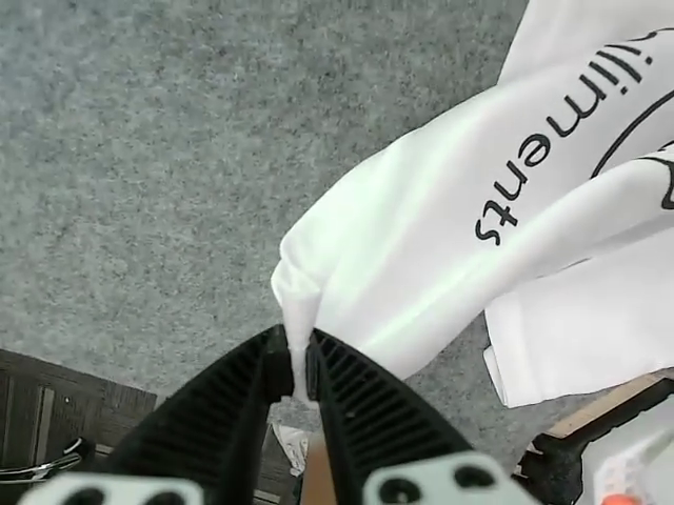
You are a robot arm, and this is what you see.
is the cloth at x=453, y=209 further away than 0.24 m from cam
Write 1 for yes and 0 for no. 0
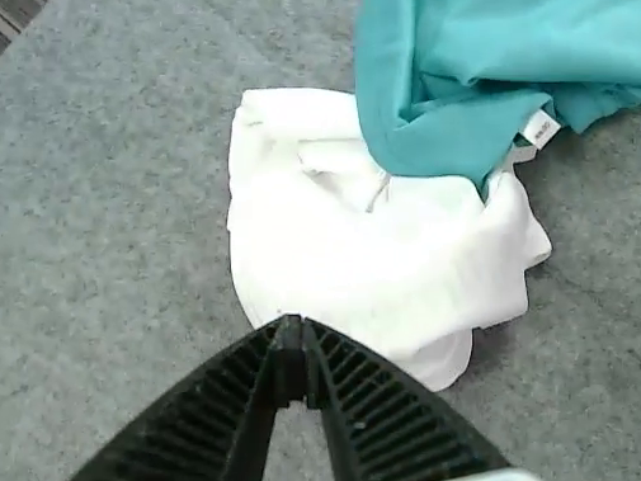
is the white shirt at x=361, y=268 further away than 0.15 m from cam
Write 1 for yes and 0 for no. 1
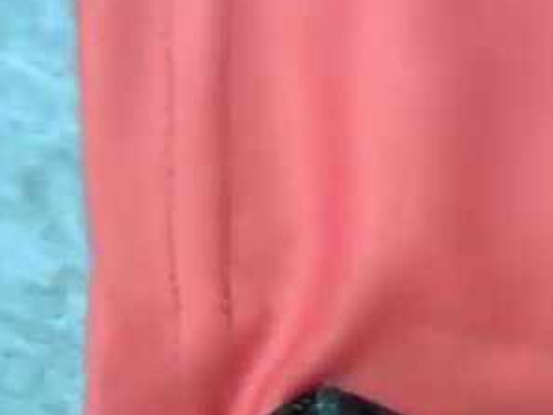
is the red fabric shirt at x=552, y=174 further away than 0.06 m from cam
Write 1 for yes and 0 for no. 1
